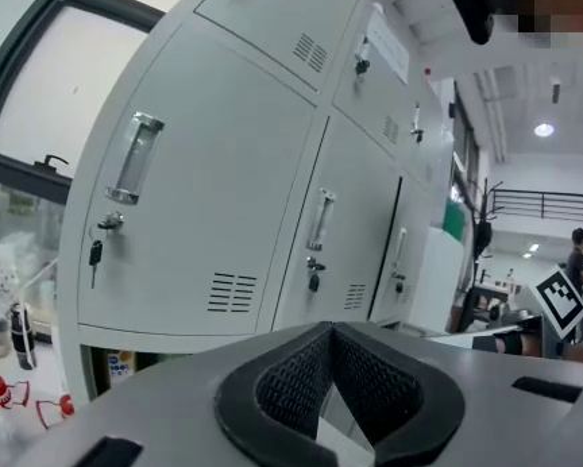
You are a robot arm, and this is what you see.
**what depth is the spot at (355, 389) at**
Approximately 8.1 cm.

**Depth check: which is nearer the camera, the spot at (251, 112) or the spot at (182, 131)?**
The spot at (182, 131).

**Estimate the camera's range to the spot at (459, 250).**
Approximately 80.8 cm.

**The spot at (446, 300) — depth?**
Approximately 80.7 cm.

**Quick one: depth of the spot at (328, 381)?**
Approximately 9.6 cm.

